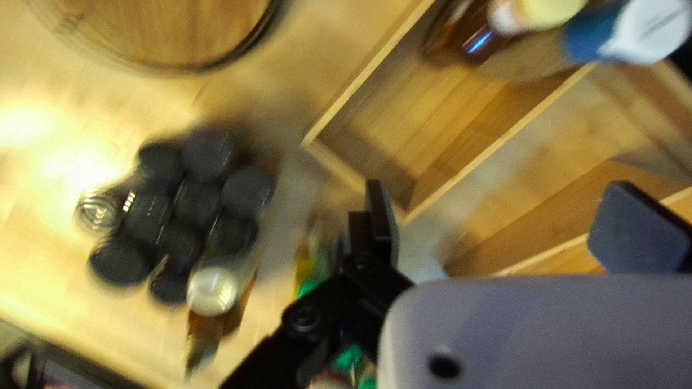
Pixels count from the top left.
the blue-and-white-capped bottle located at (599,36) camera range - 235 mm
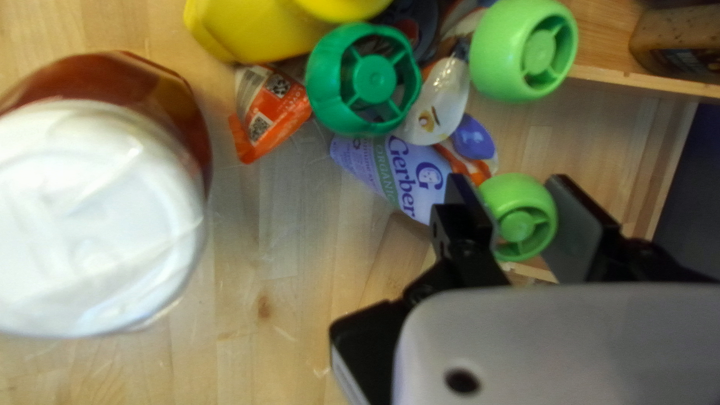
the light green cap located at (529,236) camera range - 147 mm
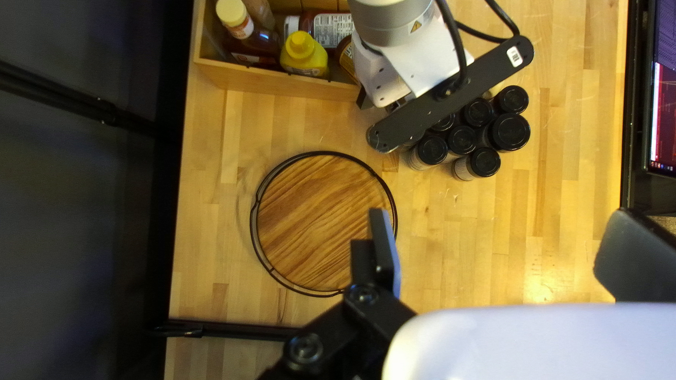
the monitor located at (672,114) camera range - 682 mm
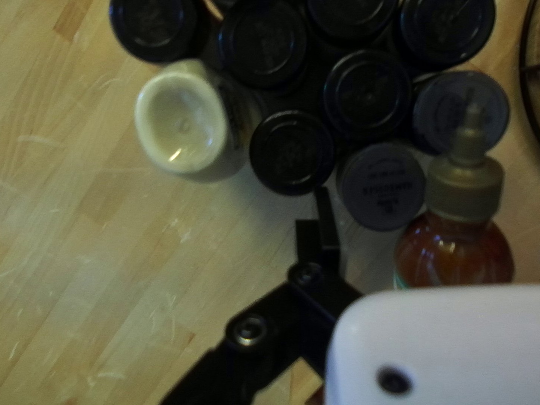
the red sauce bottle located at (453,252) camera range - 182 mm
